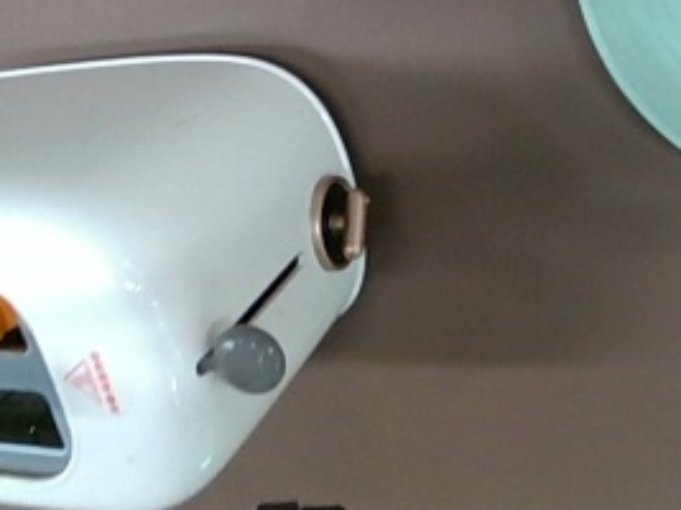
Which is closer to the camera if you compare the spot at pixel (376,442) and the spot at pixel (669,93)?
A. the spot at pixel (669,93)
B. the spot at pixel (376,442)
A.
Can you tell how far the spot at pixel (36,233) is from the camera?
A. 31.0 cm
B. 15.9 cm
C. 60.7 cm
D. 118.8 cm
A.
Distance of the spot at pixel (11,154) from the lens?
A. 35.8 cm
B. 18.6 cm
A.
